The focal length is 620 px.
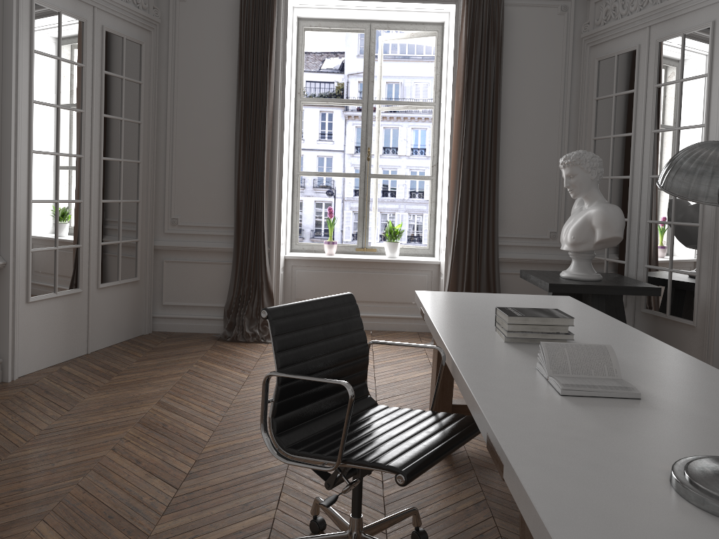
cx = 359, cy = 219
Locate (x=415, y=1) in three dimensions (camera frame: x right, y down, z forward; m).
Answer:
(0.49, -1.93, 5.49)

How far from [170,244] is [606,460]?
15.6 feet

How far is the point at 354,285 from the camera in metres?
5.94

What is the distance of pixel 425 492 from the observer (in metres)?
2.73

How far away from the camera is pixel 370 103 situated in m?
6.17

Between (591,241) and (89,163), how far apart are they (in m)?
3.70

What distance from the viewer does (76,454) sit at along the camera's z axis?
2.98 m

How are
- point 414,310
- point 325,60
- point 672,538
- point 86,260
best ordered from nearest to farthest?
point 672,538
point 86,260
point 414,310
point 325,60

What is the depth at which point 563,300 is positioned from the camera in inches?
136

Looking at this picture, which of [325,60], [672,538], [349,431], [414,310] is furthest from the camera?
[325,60]

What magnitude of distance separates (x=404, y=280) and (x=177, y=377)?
2.43 m

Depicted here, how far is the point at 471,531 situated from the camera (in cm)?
242

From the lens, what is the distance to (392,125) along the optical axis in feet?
29.7

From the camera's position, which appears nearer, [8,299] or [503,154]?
[8,299]

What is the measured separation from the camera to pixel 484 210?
5.40 meters

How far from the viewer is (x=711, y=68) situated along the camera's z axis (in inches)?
161

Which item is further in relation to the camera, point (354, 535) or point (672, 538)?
point (354, 535)

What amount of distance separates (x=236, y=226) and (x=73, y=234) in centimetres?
135

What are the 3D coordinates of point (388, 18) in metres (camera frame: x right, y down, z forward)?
(0.28, -1.95, 6.04)

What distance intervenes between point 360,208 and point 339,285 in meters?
0.82

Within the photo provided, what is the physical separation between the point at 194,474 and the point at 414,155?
6756 millimetres

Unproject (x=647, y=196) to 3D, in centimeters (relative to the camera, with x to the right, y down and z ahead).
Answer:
(214, -17, 461)
